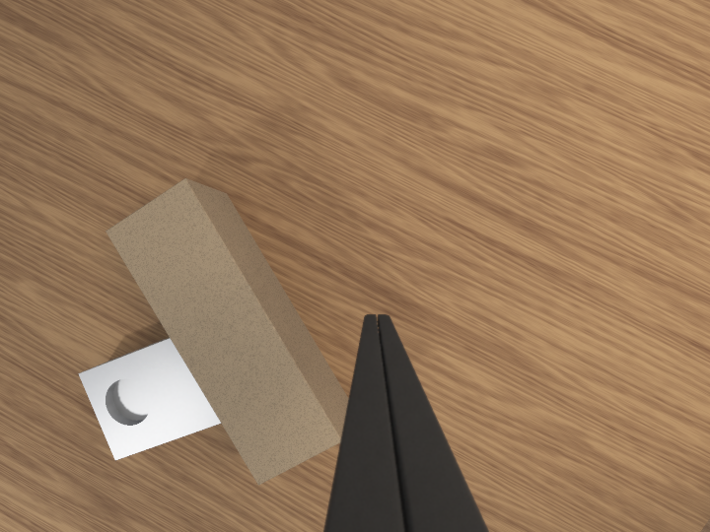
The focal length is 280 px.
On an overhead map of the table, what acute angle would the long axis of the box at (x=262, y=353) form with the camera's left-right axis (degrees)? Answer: 59
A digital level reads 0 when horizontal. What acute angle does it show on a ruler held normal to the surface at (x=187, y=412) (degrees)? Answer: 90
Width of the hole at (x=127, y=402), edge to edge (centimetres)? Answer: 4.4
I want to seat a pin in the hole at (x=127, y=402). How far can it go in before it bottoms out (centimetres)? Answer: 0.8
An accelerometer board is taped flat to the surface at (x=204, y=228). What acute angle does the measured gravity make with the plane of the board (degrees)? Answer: 90
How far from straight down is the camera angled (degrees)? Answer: 5
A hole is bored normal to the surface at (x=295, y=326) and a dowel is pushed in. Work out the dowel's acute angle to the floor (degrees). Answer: 0
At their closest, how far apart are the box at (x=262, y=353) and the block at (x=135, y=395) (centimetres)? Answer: 0.8
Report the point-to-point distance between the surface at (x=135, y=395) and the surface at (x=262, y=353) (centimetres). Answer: 15.6
